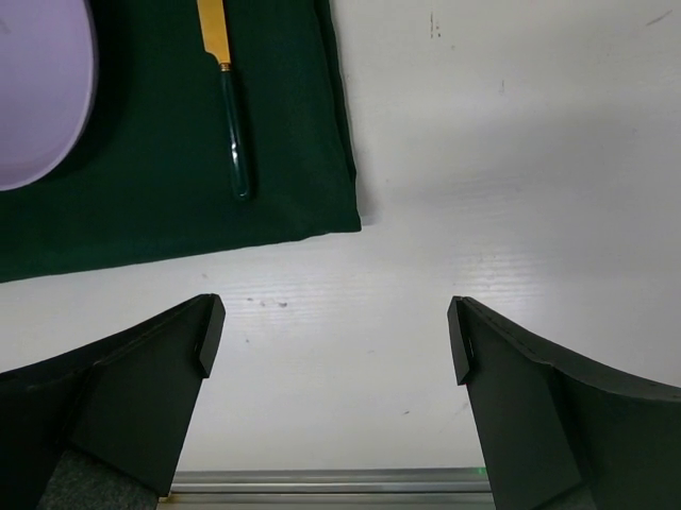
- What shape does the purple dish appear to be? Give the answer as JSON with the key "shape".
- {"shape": "round"}
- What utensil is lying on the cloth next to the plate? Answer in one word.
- Knife
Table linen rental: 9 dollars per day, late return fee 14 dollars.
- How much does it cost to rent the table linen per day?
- 9 dollars per day
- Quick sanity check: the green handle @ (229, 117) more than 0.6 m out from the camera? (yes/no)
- No.
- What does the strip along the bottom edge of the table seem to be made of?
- It seems to be made of shiny metal.
